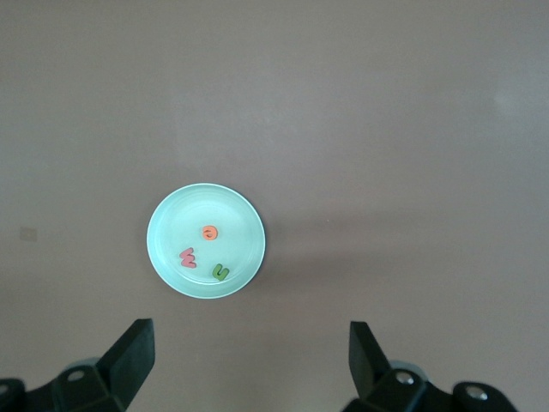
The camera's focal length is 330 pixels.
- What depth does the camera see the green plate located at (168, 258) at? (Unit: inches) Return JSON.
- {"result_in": 22.8}
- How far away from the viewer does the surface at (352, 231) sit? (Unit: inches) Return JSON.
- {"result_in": 22.6}
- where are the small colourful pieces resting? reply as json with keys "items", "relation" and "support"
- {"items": "small colourful pieces", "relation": "on", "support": "plate"}
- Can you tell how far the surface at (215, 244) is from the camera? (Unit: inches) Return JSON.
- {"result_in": 22.8}
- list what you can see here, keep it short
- a round plate, three small letter-like pieces, black gripper fingers, a plain surface
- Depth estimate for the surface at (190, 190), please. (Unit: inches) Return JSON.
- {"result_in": 21.9}
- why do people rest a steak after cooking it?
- so the juices stay in the meat
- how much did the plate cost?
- can't tell from the photo
